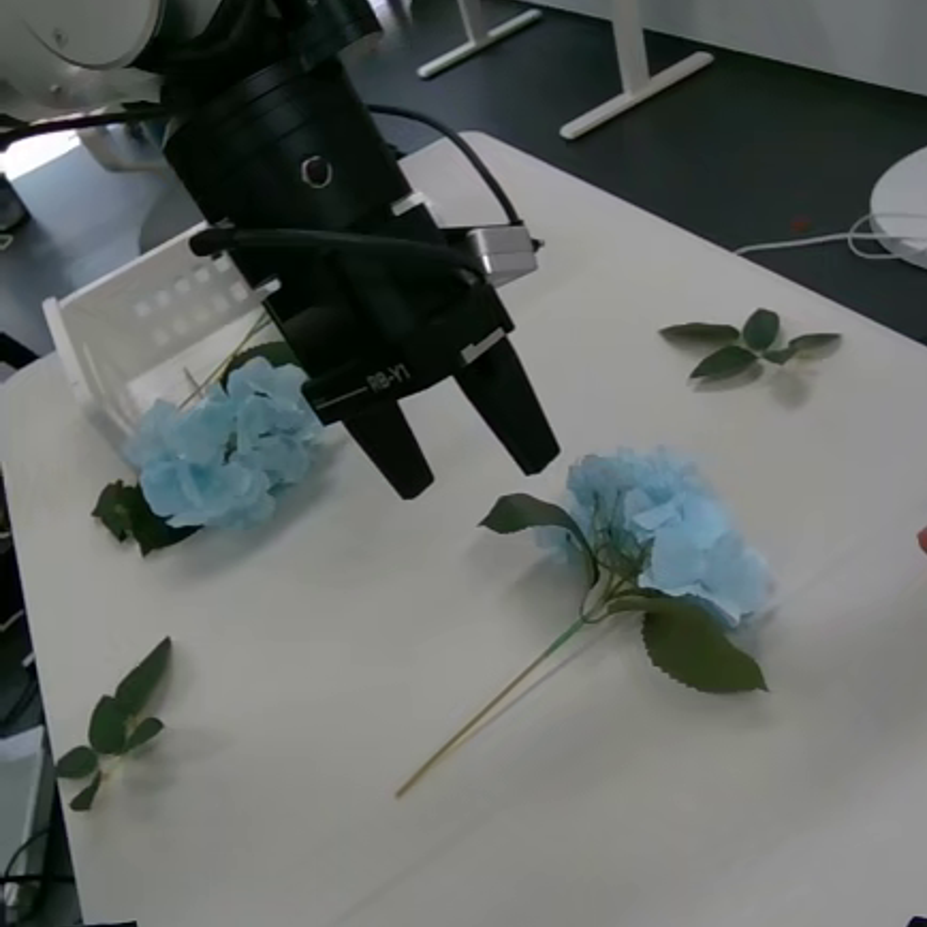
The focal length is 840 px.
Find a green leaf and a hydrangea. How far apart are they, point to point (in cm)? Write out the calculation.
Green leaf: pixel (731, 362), depth ~ 68.9 cm
Hydrangea: pixel (236, 456), depth ~ 70.5 cm
Offset in the image plane ~ 41.9 cm
Depth offset = 70.5 - 68.9 = 1.6 cm
Distance = sqrt(offset in the image plane**2 + depth offset**2) = sqrt(41.9**2 + 1.6**2) = 41.9 cm
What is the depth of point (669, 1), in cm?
284.3
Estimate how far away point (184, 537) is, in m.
0.752
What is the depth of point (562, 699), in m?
0.538
